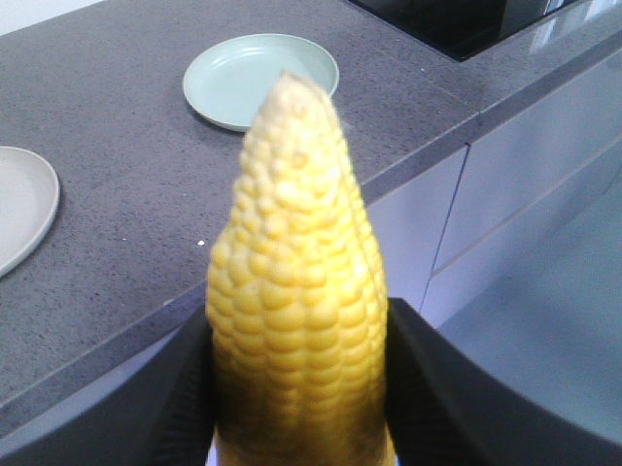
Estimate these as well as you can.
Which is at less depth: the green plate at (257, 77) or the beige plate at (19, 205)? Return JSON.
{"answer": "beige plate"}
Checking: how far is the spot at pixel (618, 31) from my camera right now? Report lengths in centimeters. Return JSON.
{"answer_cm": 70.7}
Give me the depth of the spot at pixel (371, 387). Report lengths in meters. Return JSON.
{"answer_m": 0.102}
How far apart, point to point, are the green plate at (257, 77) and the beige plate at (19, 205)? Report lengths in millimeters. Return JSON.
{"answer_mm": 323}
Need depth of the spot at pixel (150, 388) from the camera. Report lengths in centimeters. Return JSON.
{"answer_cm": 7.9}
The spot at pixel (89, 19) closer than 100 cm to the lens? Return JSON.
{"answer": true}
